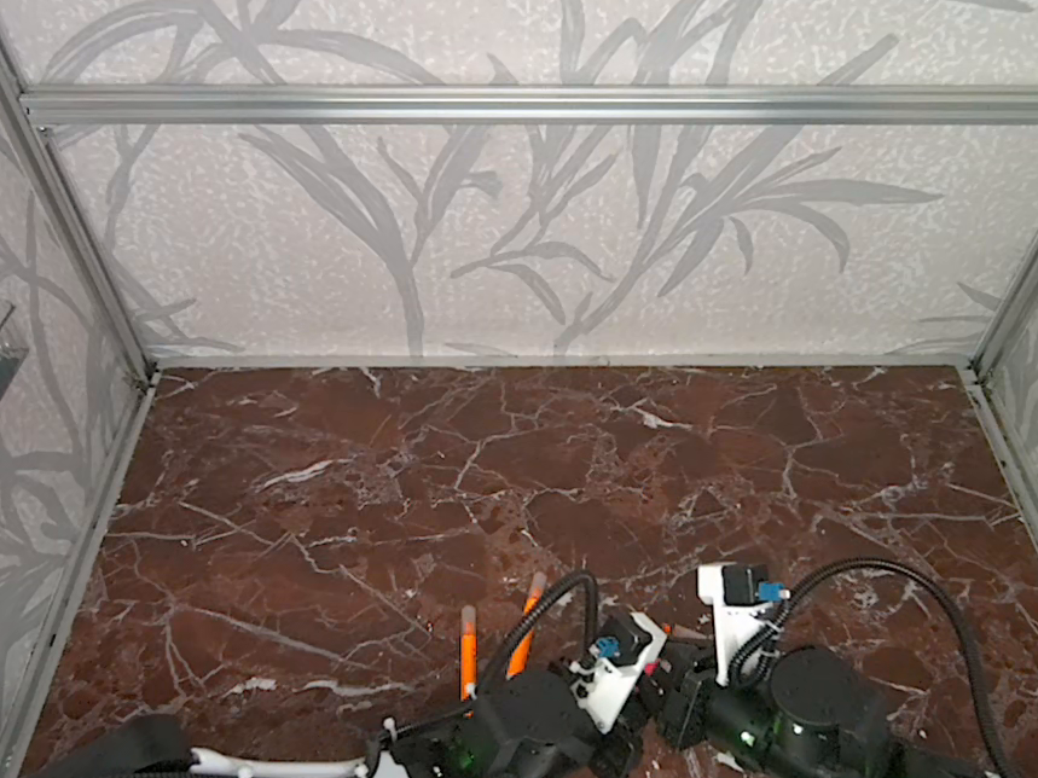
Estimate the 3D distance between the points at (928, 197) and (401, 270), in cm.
66.5
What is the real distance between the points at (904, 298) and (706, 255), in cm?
29.0
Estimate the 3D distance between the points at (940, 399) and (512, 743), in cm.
87.7
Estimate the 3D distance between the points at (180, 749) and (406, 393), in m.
0.765
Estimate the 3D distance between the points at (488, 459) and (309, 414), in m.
0.253
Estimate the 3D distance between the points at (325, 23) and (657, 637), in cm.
70.0
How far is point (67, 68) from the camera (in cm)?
95.0
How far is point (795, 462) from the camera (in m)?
1.131
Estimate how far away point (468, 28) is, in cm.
92.8
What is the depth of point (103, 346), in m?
1.198
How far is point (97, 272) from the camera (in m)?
1.116
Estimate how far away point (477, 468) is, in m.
1.128
